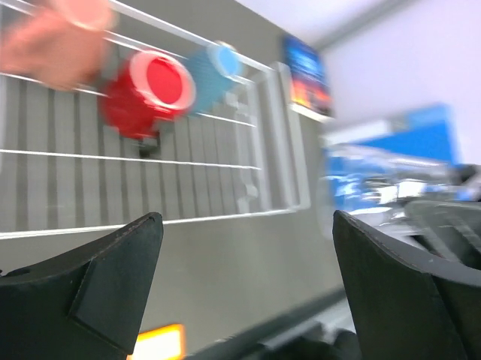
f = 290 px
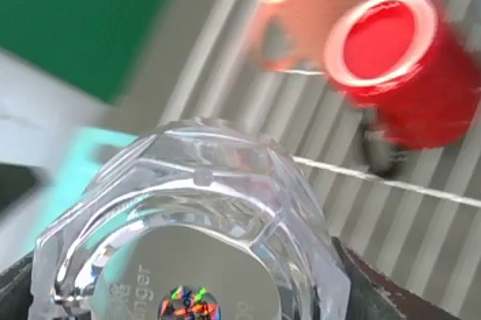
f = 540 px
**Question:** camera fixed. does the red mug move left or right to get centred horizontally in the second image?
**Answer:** left

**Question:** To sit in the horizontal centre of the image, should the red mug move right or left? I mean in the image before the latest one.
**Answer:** right

